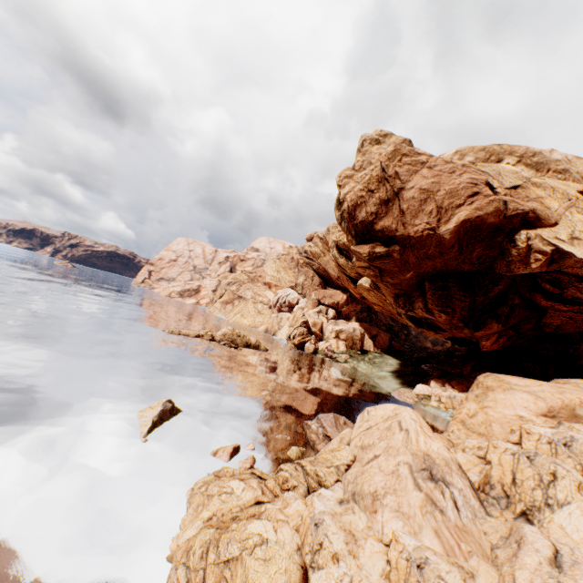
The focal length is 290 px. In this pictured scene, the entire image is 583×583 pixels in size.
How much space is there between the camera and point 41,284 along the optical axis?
53.2 meters

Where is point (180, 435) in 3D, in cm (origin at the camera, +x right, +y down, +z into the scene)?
(-597, 778, 1571)

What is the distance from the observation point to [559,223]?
32.5m

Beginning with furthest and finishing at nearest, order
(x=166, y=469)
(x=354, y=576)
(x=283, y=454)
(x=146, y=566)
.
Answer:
(x=283, y=454) → (x=166, y=469) → (x=146, y=566) → (x=354, y=576)

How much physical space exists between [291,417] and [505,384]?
1583 cm

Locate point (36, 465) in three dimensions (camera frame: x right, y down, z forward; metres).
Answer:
(-9.55, 6.51, 10.93)

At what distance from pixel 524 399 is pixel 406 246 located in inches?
1147

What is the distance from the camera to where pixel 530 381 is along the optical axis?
10.8m

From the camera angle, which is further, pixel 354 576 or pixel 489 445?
pixel 489 445

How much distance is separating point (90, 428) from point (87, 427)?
144 mm

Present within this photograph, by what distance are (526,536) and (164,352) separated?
103 ft

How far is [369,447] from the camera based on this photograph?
29.1 ft

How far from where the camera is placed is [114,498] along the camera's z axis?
34.1 feet

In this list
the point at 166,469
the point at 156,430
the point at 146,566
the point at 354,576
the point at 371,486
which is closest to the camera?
the point at 354,576

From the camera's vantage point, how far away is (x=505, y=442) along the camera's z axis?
9500 millimetres

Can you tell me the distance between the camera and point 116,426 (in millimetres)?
14891

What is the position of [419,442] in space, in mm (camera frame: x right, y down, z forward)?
(3629, 4275, 8266)

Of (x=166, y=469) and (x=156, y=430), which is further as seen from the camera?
(x=156, y=430)

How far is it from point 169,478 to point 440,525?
34.3 feet

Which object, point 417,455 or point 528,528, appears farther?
point 417,455

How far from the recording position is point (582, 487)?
23.8ft

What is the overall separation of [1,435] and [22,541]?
5964 mm

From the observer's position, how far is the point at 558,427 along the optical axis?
9.23 metres
